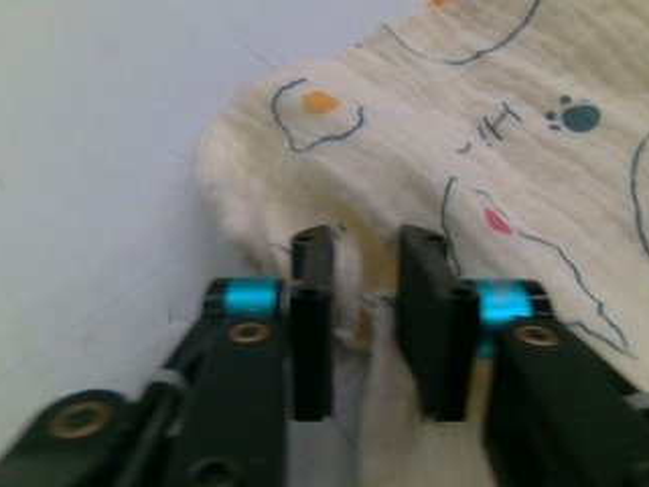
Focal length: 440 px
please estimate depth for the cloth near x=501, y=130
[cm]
About 13.9 cm from the camera.
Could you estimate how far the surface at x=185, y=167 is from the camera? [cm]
That's 13.4 cm.
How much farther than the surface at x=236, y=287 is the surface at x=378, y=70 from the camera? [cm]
The surface at x=378, y=70 is farther by 7.6 cm.
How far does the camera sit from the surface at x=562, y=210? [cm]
It's about 11.9 cm away.
